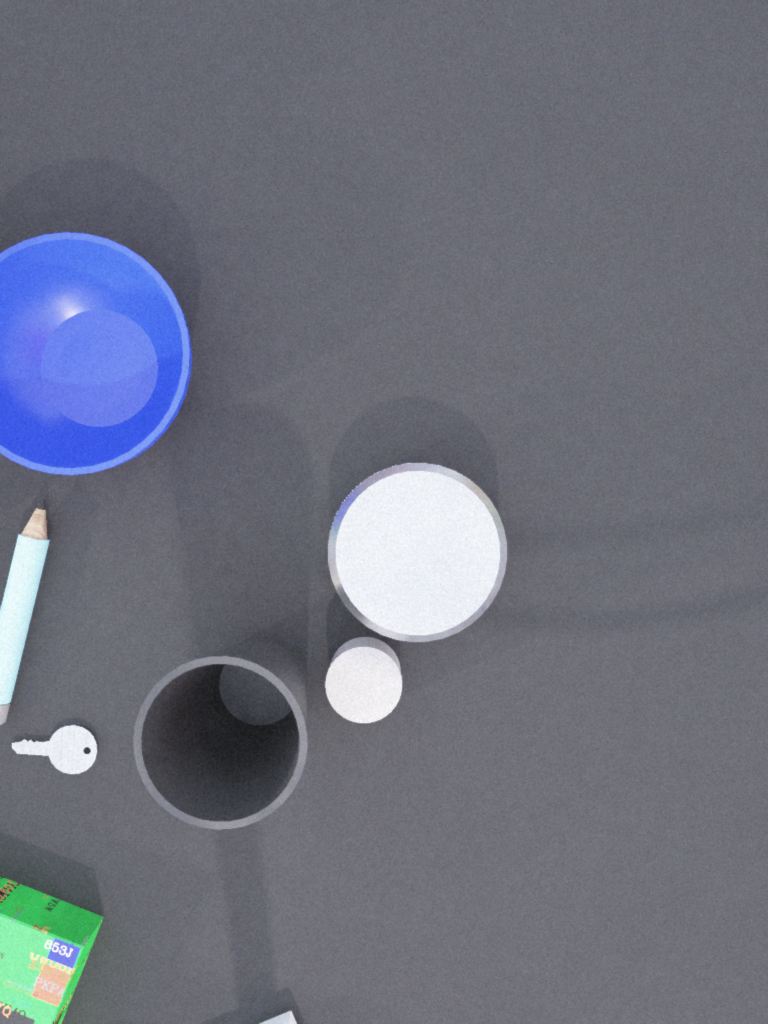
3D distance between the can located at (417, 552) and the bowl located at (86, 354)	0.196 m.
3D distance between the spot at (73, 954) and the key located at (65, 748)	0.096 m.
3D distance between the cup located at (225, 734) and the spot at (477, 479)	0.177 m.
